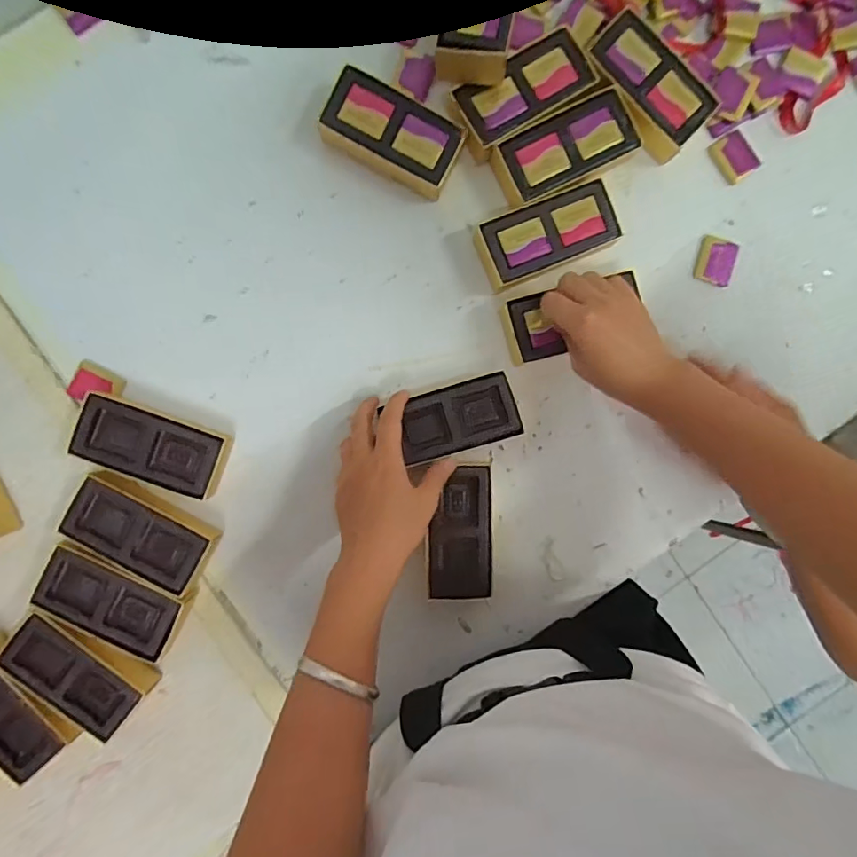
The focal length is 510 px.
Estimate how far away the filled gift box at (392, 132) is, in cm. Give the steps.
Opposite edges: (328, 98), (453, 166)
True span ≈ 12.0 cm
Span in the image = √((453 − 328)² + (166 − 98)²) = 142 px
Distance from the camera = focal length × true span / span in the image = 510 × 12.0 / 142 = 43.1 cm
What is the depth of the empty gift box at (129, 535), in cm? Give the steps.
Opposite edges: (74, 496), (203, 567)
True span ≈ 12.4 cm
Span in the image = √((203 − 74)² + (567 − 496)²) = 147 px
Distance from the camera = focal length × true span / span in the image = 510 × 12.4 / 147 = 43.0 cm
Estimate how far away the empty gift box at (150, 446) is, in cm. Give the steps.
Opposite edges: (75, 422), (222, 471)
True span ≈ 12.9 cm
Span in the image = √((222 − 75)² + (471 − 422)²) = 155 px
Distance from the camera = focal length × true span / span in the image = 510 × 12.9 / 155 = 42.4 cm
